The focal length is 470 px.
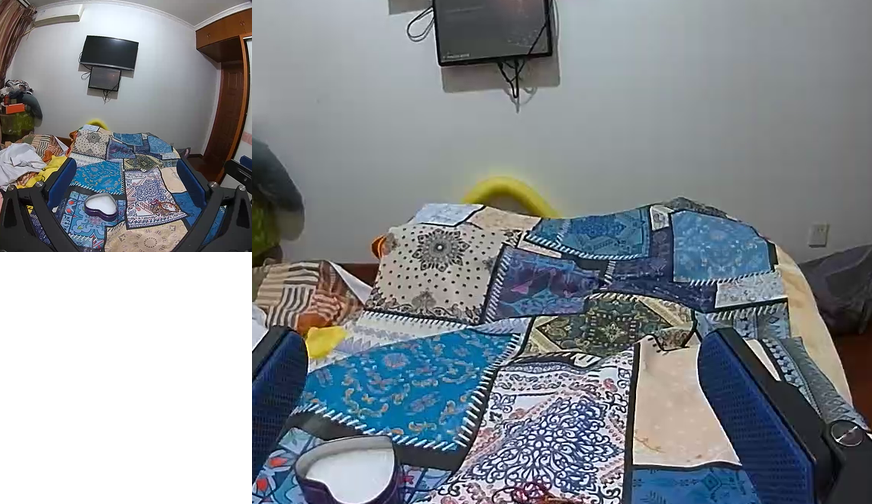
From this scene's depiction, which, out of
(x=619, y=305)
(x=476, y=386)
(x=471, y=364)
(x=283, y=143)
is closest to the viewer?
(x=476, y=386)

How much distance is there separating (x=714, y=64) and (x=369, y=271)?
1.301 m

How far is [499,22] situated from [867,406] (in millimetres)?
1704

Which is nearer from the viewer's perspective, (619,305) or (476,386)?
(476,386)

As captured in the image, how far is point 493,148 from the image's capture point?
1.654 m

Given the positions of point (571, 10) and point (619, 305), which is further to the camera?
point (571, 10)

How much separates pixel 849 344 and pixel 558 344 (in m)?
1.356

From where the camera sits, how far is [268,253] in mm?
1735

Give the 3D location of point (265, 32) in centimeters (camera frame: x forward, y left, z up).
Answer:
(149.5, 119.3, 88.0)

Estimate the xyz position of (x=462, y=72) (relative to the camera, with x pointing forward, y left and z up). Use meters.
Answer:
(1.549, 0.343, 0.631)

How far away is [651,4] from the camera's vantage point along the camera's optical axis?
1.426m

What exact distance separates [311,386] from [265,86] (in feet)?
5.452

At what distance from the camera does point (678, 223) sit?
977 millimetres

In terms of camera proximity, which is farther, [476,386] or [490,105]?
[490,105]

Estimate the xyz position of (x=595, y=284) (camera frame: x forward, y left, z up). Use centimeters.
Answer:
(87.8, -6.2, -6.2)

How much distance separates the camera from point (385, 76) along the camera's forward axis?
1.563 m

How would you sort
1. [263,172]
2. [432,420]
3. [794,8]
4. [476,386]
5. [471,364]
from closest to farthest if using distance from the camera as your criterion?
[432,420] → [476,386] → [471,364] → [794,8] → [263,172]

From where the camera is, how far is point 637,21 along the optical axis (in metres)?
1.452

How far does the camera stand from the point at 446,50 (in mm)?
1451

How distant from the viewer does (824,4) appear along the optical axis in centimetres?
136.9

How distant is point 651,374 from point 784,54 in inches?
57.40

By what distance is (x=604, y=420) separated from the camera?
16.39 inches

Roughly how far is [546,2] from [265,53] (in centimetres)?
118.5
